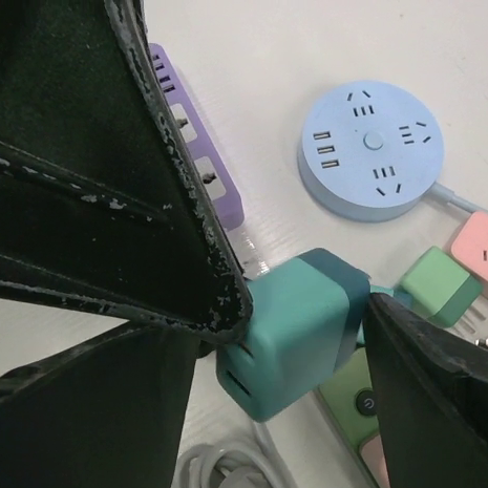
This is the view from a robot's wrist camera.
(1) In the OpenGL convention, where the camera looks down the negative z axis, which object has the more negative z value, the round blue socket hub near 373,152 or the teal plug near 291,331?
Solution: The round blue socket hub
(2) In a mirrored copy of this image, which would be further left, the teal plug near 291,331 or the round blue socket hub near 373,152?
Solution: The round blue socket hub
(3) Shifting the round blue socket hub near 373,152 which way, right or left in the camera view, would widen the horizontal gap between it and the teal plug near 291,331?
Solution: Right
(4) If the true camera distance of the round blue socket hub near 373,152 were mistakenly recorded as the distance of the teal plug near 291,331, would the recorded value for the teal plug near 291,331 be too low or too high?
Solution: Too high
